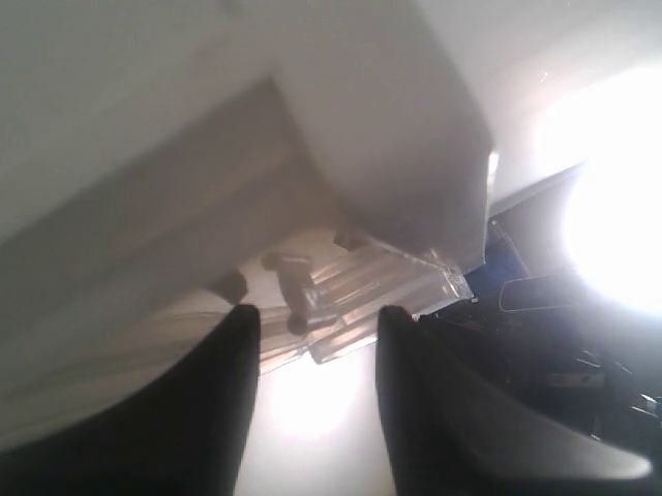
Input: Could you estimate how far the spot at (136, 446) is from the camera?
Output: 2.3 in
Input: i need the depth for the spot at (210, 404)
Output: 2.9 in
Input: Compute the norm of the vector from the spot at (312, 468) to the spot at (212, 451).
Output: 18.2 in
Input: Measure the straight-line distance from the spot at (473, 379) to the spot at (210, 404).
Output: 1.7 in
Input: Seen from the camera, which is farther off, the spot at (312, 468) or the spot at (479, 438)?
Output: The spot at (312, 468)
